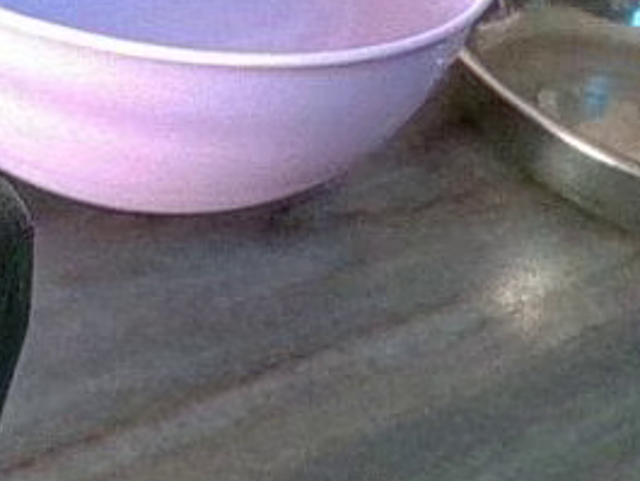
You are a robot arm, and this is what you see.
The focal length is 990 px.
the surface at column 604, row 371 z-depth (inches):
8.5
the surface at column 631, row 167-to-surface at column 520, row 66 depth gap (inches):
2.8
the surface at column 534, row 143 distance from lens (inches):
9.7
the surface at column 595, row 305–the surface at column 520, row 66 distance (inches):
3.9
direct distance the surface at column 271, row 271–the surface at column 534, row 143 (inches):
3.0
the surface at column 595, row 305 camera distance (inches):
9.1
the surface at column 394, row 107 camera range (inches):
7.4
Distance (the surface at column 631, row 167, the surface at column 604, row 371) (inches):
1.9
